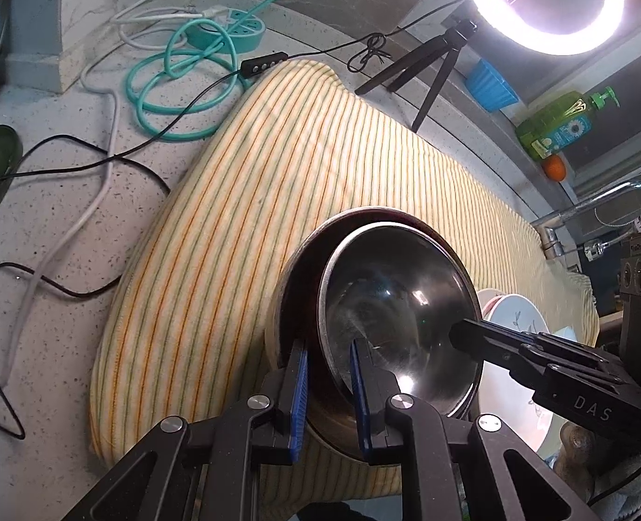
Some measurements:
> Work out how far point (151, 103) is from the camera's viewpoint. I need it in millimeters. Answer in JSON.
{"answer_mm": 227}
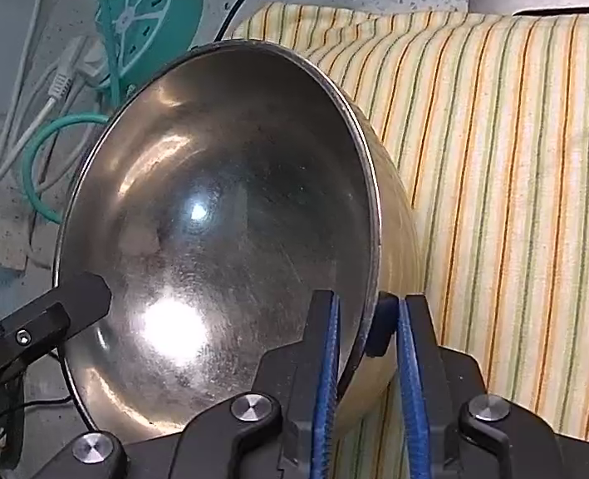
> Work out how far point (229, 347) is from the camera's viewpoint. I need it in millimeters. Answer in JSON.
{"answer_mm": 182}
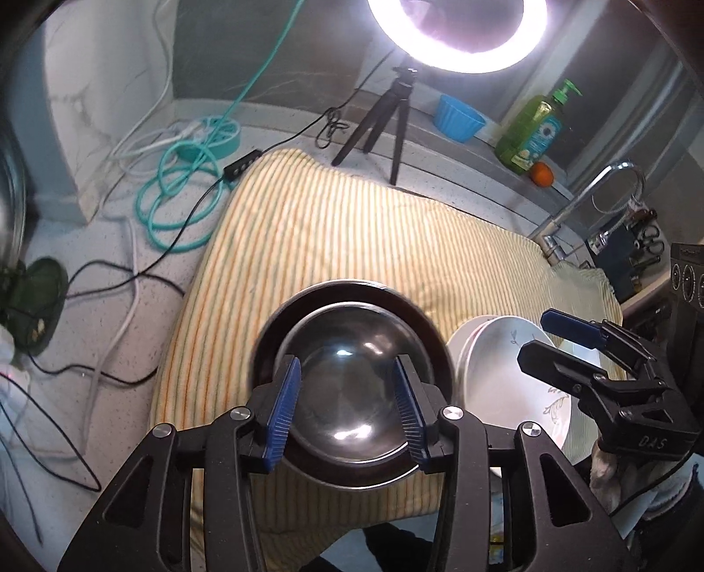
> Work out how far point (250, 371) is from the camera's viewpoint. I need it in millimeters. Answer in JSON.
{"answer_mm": 146}
